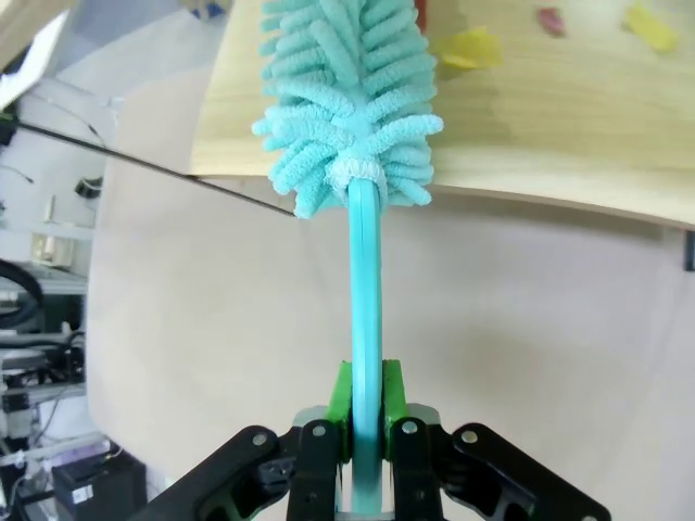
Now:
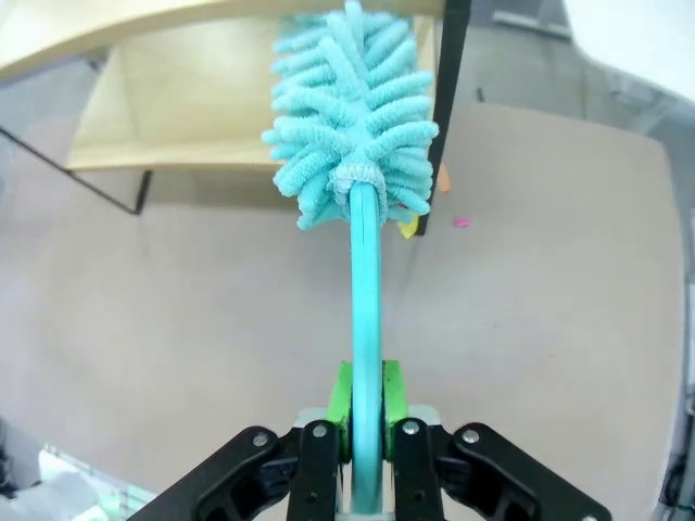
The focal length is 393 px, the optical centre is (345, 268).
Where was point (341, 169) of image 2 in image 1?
moved
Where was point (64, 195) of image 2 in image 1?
[183, 185]
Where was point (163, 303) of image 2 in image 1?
[346, 343]
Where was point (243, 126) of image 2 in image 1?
[532, 122]
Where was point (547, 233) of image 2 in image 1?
out of view
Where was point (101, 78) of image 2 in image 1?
[225, 27]
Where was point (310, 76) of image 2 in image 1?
moved
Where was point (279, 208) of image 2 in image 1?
[515, 219]
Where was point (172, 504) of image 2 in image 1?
on the gripper
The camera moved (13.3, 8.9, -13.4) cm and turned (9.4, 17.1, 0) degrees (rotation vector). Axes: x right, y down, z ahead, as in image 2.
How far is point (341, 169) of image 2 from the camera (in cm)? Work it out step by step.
Same point in image 1: it moved, so can't triangulate
Depth ~ 12.5 cm
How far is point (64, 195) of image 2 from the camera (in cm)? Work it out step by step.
Same point in image 1: (183, 185)
Lens distortion: too large to triangulate
Depth ~ 54.2 cm
